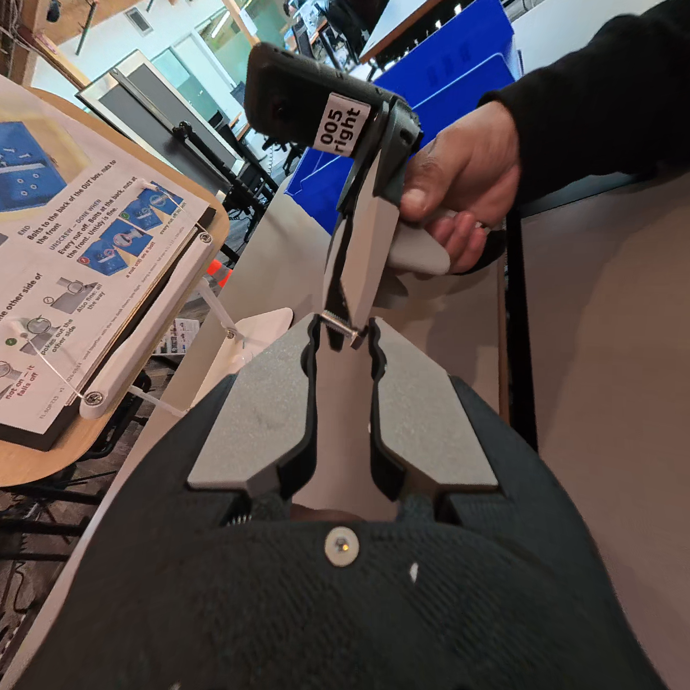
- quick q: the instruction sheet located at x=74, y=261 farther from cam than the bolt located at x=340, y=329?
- yes
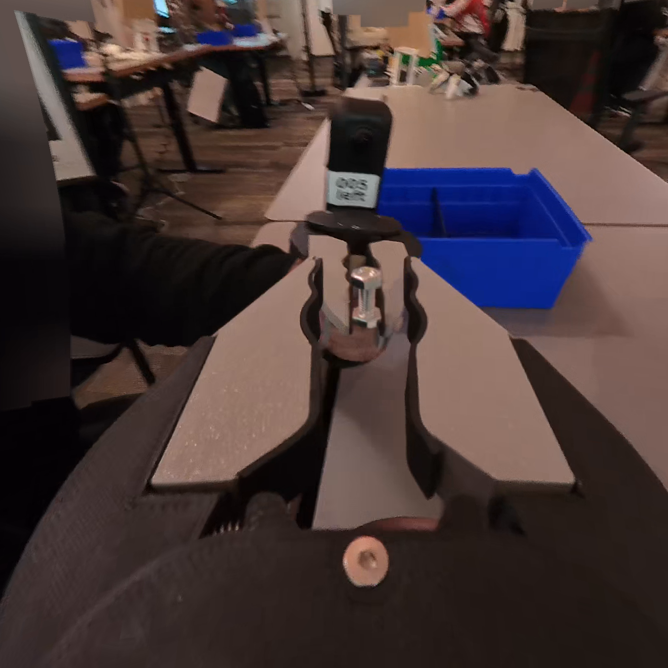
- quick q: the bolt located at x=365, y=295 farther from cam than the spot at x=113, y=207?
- no
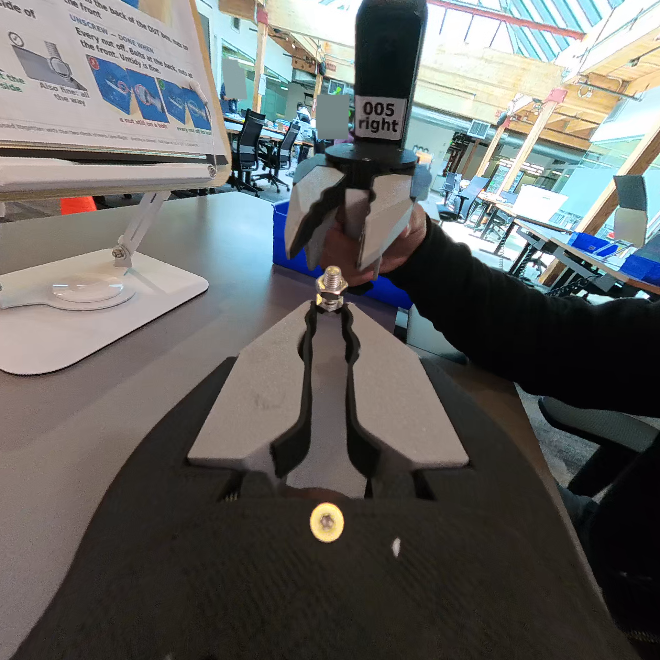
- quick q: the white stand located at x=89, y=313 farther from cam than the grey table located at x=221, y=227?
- no
